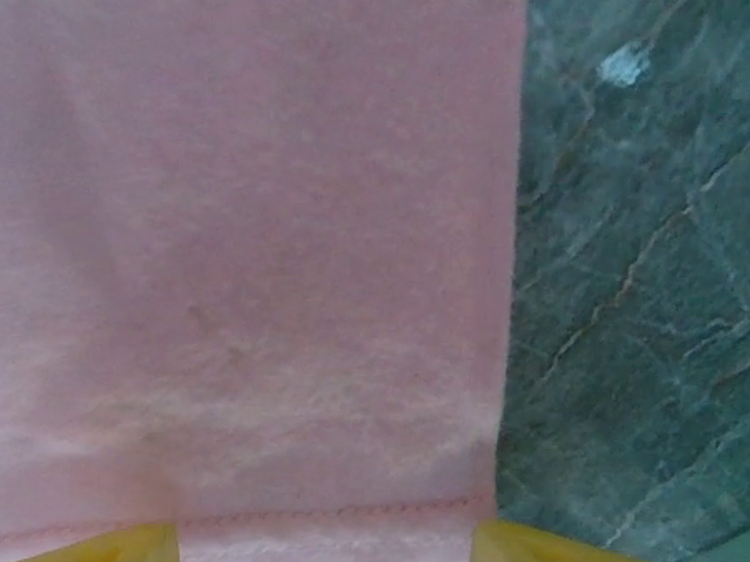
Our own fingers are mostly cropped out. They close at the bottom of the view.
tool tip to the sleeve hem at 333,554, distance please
1.2 centimetres
